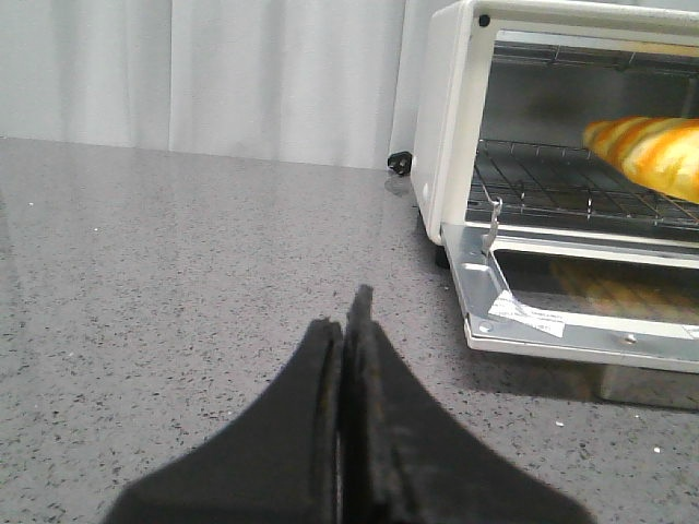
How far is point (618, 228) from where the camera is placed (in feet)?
1.41

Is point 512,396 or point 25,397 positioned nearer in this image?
point 25,397

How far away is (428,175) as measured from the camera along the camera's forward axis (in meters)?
0.44

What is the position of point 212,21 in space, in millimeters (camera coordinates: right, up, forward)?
(-179, 282, 701)

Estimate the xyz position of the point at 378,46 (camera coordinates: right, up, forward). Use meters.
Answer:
(0.037, 0.253, 0.712)

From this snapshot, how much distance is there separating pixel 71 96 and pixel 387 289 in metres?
0.58

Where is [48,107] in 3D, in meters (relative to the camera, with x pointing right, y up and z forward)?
(-0.417, 0.180, 0.746)

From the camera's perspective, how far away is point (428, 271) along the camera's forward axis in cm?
43.0

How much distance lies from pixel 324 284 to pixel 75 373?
0.17 meters

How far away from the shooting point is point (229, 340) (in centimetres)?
31.1

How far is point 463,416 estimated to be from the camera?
0.26 meters

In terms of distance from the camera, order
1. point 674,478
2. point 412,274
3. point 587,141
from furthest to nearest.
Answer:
1. point 587,141
2. point 412,274
3. point 674,478

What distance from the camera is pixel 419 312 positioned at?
0.36 meters

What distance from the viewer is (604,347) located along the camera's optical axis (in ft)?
0.88

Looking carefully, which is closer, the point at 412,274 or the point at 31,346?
the point at 31,346

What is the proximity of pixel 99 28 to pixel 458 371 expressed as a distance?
660 mm

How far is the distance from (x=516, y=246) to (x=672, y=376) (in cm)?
13.9

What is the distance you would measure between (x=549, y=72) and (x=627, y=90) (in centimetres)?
8.8

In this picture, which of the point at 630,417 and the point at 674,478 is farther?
the point at 630,417

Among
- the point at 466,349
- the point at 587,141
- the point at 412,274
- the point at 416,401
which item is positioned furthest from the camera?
the point at 587,141

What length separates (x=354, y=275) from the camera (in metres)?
0.41

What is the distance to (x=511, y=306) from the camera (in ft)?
0.97

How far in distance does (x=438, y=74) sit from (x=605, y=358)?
0.867ft
